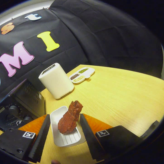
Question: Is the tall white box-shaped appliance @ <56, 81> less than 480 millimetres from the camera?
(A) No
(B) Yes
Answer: B

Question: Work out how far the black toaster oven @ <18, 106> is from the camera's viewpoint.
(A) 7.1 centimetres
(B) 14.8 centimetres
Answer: B

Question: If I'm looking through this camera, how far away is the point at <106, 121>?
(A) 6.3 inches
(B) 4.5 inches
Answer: A

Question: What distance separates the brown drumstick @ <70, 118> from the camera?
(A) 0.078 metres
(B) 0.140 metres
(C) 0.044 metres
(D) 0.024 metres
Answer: B

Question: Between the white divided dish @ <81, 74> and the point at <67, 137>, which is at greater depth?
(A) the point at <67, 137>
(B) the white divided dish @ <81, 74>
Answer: B

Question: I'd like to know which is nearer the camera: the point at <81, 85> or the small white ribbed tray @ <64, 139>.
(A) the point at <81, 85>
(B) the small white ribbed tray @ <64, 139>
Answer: B

